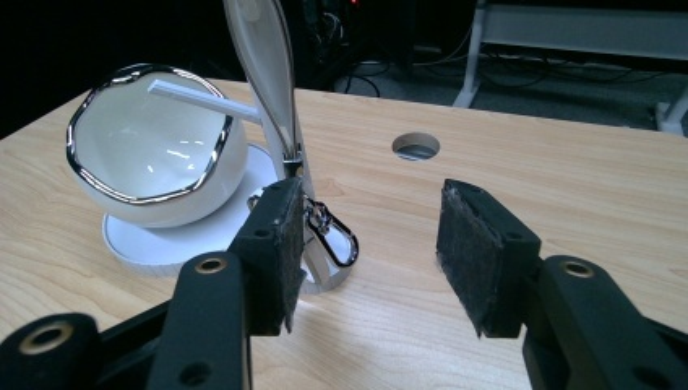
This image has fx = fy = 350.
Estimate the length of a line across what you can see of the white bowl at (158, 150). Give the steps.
Actual size ≈ 12.7 cm
Opposite edges: (109, 82), (207, 216)
Size in pixels = √((207 − 109)² + (216 − 82)²) = 166 px
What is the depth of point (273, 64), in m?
0.157
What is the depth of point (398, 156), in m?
0.364
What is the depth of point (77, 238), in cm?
33.3
